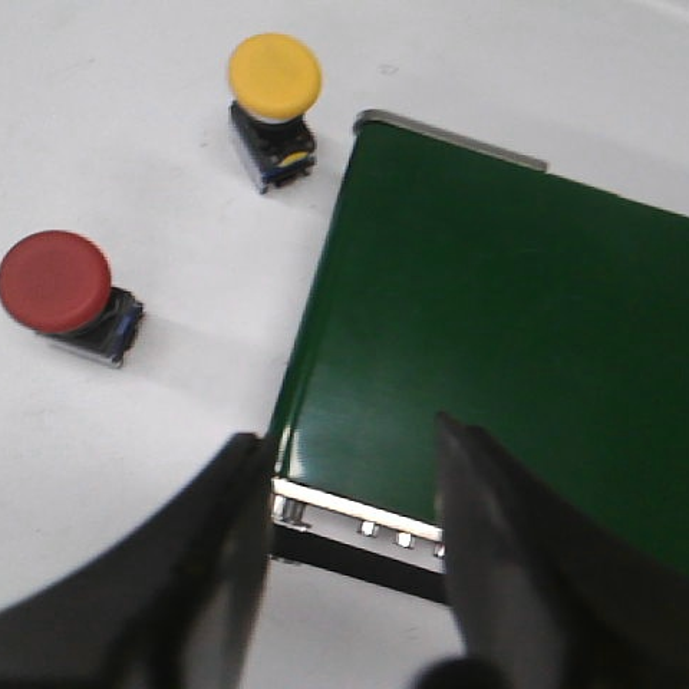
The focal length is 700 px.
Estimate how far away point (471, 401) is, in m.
0.265
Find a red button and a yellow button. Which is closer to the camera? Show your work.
Red button: at (55, 273), depth ~ 25.1 cm
Yellow button: at (274, 72), depth ~ 28.7 cm
Depths: 25.1 < 28.7
Closer to the camera: red button
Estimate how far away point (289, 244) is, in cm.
34.6
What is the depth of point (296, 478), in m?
0.249
